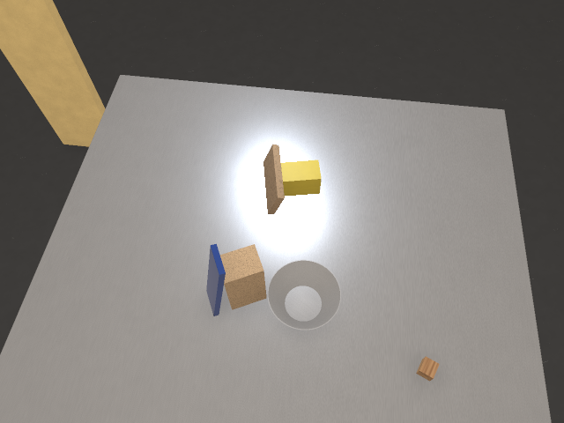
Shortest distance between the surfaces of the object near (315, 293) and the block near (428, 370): 19.9 cm
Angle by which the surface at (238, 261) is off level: 0 deg
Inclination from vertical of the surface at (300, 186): 0 deg
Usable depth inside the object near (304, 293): 6.2 cm
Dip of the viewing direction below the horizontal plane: 60 deg
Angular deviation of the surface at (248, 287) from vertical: 0 deg
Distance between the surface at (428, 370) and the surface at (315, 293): 27.7 cm
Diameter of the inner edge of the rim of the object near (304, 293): 15.0 cm
